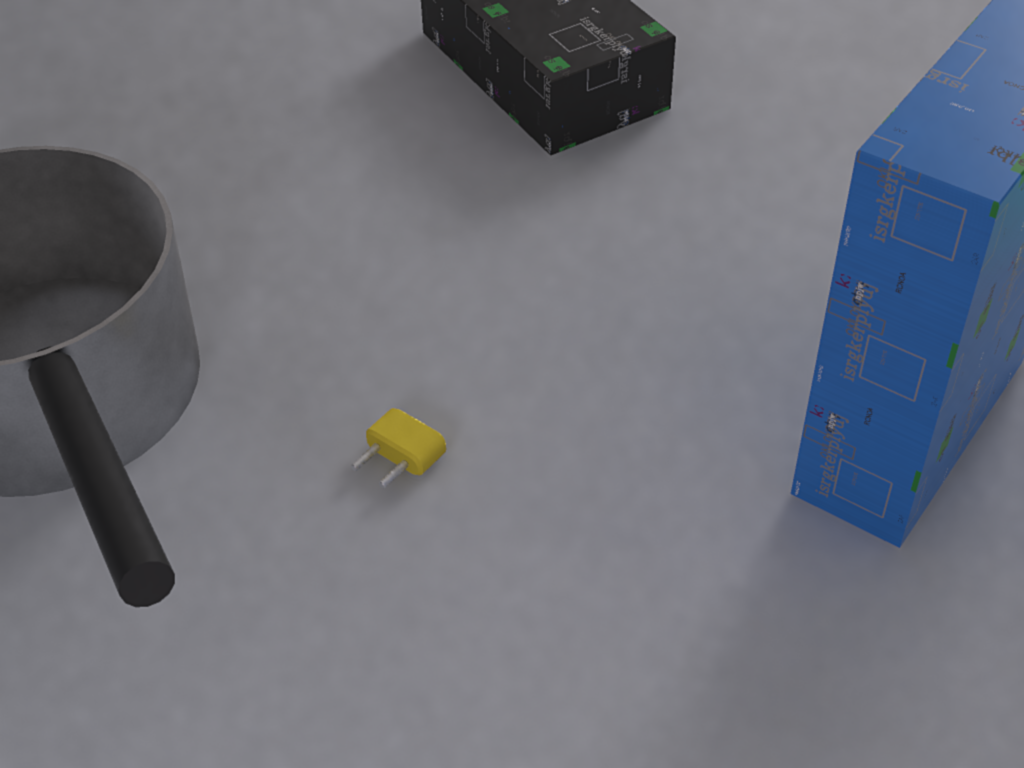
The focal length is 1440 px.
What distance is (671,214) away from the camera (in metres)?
0.877

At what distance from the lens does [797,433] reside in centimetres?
75.2

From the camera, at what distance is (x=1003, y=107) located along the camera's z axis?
1.924 feet

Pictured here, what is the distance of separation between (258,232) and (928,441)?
16.80 inches

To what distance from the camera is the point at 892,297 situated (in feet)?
1.981

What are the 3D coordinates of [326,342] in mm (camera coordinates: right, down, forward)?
(-104, -23, 805)

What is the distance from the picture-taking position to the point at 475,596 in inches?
26.91

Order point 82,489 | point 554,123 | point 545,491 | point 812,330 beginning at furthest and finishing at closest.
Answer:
point 554,123 → point 812,330 → point 545,491 → point 82,489

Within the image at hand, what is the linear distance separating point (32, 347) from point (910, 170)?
49.0cm

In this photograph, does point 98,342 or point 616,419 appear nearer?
point 98,342

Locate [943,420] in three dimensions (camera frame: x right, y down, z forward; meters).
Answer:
(0.194, 0.016, 0.646)

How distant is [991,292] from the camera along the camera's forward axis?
0.610 m

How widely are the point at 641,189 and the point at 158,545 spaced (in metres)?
0.440

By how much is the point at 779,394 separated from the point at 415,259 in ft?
0.757

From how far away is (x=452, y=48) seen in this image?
985 millimetres

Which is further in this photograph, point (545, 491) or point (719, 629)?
point (545, 491)

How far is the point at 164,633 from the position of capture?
2.205 feet
